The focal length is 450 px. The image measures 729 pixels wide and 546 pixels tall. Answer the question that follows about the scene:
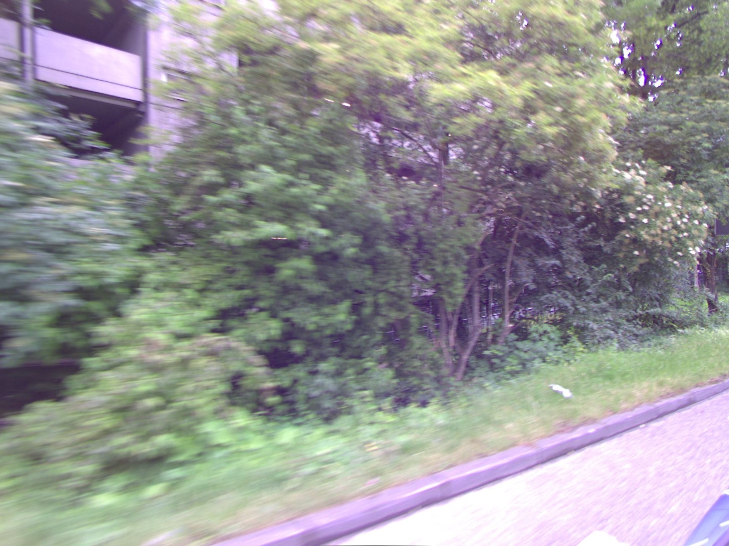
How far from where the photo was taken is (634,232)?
8432mm

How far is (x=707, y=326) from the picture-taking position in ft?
33.0

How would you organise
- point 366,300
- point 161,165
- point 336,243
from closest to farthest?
1. point 336,243
2. point 161,165
3. point 366,300

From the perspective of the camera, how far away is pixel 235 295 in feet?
18.3

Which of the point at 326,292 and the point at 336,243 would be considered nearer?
the point at 336,243

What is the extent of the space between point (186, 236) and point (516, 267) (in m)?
5.93

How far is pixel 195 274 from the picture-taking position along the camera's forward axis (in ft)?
16.5

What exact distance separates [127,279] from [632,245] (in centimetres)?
849

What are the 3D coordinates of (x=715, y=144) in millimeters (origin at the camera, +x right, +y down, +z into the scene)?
(7706, -2726, 9709)

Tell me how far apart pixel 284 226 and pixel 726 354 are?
676cm

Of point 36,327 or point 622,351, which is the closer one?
point 36,327

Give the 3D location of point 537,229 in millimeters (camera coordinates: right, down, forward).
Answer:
(3219, -783, 8317)

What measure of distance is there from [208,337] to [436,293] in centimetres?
335

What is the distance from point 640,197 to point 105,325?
29.5 ft

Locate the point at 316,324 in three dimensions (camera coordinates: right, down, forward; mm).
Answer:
(-606, 629, 5792)

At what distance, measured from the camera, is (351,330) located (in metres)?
6.84

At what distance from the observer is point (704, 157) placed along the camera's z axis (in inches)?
374

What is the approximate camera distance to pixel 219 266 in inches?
213

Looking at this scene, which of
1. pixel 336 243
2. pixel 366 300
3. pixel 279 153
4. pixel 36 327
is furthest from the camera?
pixel 366 300

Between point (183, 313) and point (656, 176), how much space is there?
865 cm

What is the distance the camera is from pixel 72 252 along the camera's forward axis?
3.71 meters

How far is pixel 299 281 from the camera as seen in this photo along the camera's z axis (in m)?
5.89

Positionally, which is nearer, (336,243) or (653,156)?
(336,243)
